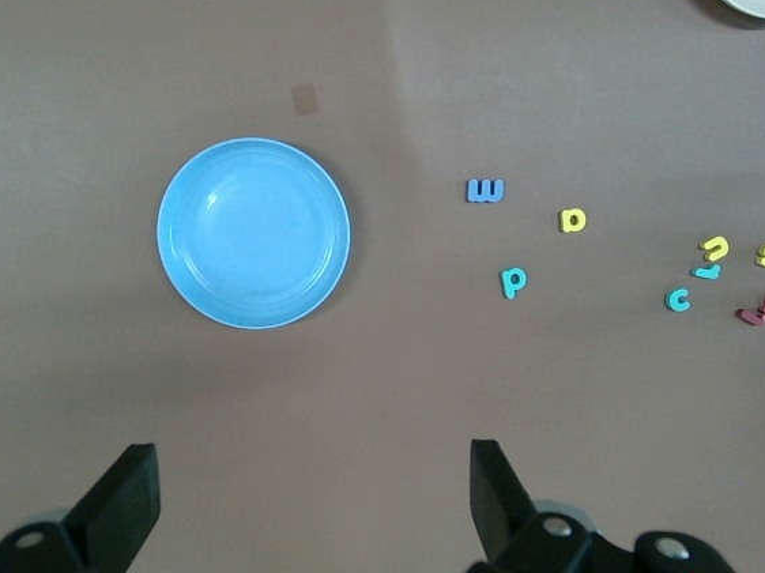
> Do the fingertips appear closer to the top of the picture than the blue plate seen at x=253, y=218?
No.
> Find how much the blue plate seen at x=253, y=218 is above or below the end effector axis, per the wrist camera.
6.3cm up.
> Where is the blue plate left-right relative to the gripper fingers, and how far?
9.2cm to the left.
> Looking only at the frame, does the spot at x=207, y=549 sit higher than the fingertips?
No.
